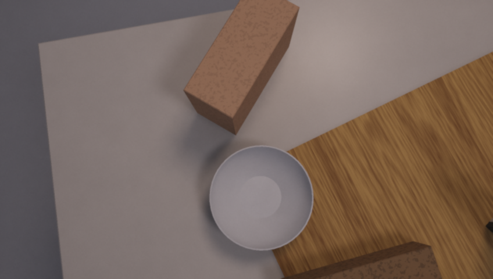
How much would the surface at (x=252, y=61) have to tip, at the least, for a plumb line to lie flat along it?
90°
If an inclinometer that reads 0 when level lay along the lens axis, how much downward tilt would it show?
82°
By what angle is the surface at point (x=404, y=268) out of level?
0°
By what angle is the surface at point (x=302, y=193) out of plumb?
42°
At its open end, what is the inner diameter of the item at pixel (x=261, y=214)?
9.6 centimeters
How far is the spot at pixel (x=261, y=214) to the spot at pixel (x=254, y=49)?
16.5 centimeters
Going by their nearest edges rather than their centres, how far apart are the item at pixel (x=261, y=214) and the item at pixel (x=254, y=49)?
2.0 centimeters
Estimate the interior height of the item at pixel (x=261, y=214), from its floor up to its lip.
2.9 centimeters
